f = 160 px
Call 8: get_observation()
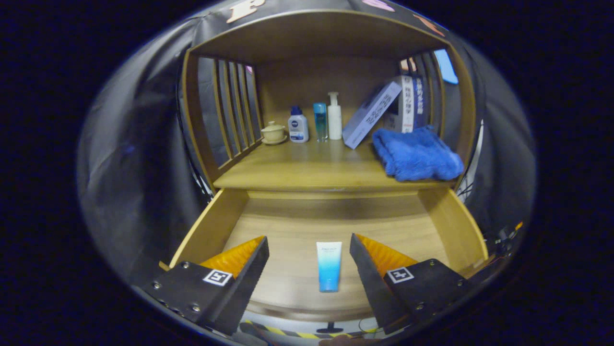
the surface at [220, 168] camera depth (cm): 31.7
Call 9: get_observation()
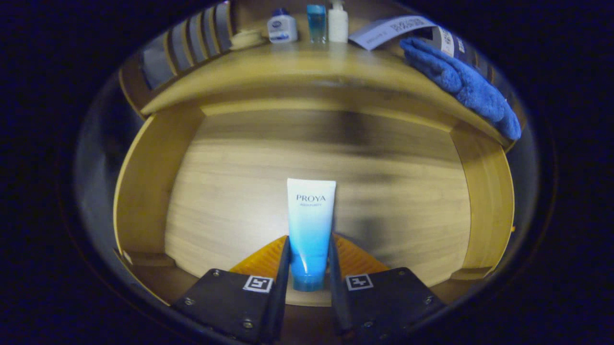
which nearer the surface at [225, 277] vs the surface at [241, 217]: surface at [225, 277]
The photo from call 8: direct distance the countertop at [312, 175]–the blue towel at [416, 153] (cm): 21.0
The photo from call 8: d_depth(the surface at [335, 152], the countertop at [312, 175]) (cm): 11.2
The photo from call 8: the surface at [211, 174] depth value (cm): 28.3
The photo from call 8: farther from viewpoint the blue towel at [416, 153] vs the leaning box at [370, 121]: leaning box
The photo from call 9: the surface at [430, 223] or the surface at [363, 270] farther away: surface at [430, 223]
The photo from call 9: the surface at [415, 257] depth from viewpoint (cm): 14.0
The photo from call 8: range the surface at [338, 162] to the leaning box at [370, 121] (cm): 17.1
